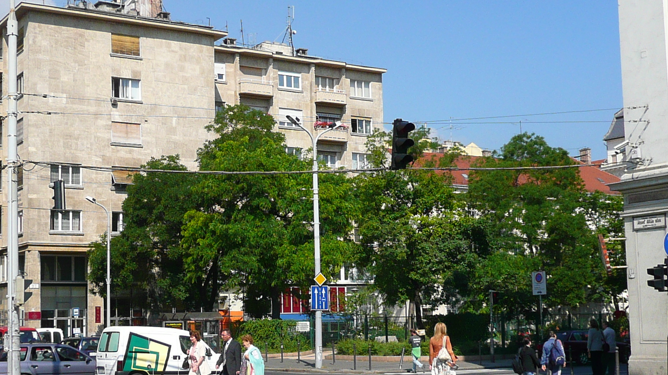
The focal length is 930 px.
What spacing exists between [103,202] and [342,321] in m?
21.5

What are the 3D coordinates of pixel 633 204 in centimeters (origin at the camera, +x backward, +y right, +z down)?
(-2665, 836, 49)

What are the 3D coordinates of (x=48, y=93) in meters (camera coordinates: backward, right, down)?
(-59.45, -18.44, -6.05)

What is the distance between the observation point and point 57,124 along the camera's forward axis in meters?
59.6

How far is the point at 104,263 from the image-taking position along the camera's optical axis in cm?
5727

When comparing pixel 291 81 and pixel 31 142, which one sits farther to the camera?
pixel 291 81

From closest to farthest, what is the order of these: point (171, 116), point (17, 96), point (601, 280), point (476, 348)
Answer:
point (17, 96) → point (476, 348) → point (601, 280) → point (171, 116)

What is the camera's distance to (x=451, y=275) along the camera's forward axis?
45772mm

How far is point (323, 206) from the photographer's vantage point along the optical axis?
170 feet

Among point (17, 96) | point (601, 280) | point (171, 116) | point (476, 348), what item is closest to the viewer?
point (17, 96)

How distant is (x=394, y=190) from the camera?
49.5m

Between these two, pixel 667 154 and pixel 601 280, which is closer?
pixel 667 154

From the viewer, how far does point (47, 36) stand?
60050mm

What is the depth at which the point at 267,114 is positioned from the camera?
61.4 m

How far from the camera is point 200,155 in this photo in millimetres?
57540

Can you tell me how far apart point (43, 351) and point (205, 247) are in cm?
2538

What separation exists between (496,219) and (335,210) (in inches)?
345

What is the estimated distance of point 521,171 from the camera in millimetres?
56519

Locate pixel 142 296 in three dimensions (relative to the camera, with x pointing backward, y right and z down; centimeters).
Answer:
(-6148, -1278, 726)

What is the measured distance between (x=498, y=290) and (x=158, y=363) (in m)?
24.0

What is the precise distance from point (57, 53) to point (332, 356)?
28759mm

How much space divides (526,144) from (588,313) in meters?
14.5
